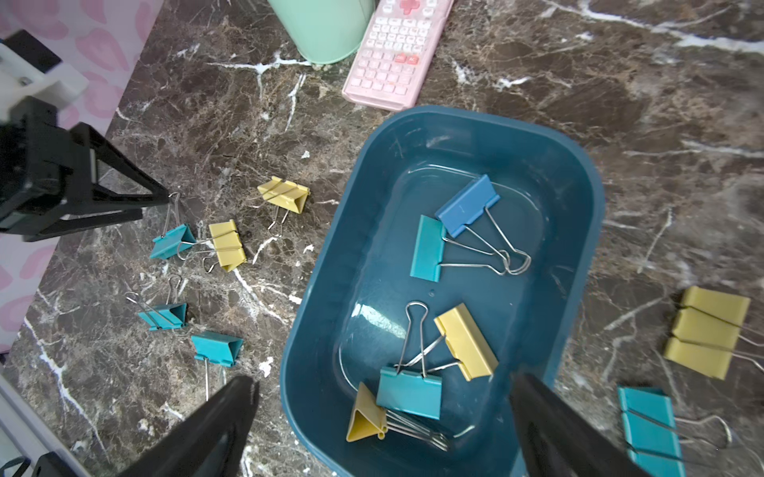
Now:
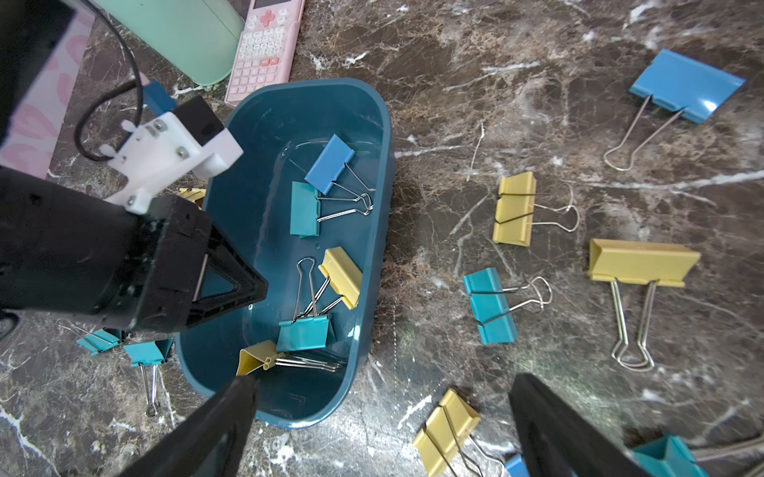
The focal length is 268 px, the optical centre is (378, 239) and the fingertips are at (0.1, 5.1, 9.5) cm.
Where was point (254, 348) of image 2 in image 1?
[364, 404]
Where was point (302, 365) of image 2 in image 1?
[409, 433]
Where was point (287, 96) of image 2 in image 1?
[450, 123]
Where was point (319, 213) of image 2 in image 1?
[442, 257]
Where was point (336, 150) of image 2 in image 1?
[481, 192]
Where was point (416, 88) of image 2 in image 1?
[587, 141]
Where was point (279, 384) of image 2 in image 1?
[386, 451]
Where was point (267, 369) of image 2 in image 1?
[381, 438]
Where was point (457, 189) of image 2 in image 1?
[622, 278]
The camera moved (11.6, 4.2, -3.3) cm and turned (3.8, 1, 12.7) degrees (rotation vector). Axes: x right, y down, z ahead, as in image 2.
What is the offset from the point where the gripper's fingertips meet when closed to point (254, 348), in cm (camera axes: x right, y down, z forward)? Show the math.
Match in image 1: (364, 404)
Lens distortion: small
Without the rotation = (364, 404) rotated by (-3.8, -1, -12.7) degrees = (399, 429)
Disparity in x = 399 - 254 = 145 px
Pixels from centre = 399 - 378 = 21 px
Depth = (focal length * move right - pixels from centre * move ahead) / disparity = (268 * 11.6 - 21 * (-3.3)) / 145 = (3108.8 - (-69.3)) / 145 = 3178.1 / 145 = 21.9 cm
Right of the camera ≈ -10.1 cm
Down from the camera ≈ 8.3 cm
From the fingertips = (right, down, depth) - fingertips = (-10.1, 8.3, 21.9) - (0.1, 5.1, 9.5) = (-10.2, 3.2, 12.4) cm
Would the fingertips close on that exact spot? no
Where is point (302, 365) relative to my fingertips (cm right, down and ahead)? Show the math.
Match in image 1: (409, 433)
Lens distortion: small
Without the rotation = (409, 433) rotated by (-3.8, -1, -12.7) degrees = (452, 449)
Disparity in x = 452 - 302 = 150 px
Pixels from centre = 452 - 378 = 74 px
Depth = (focal length * move right - pixels from centre * move ahead) / disparity = (268 * 11.6 - 74 * (-3.3)) / 150 = (3108.8 - (-244.2)) / 150 = 3353 / 150 = 22.4 cm
Right of the camera ≈ -6.3 cm
Down from the camera ≈ 9.8 cm
From the fingertips = (right, down, depth) - fingertips = (-6.3, 9.8, 22.4) - (0.1, 5.1, 9.5) = (-6.4, 4.7, 12.9) cm
Would the fingertips close on that exact spot? no
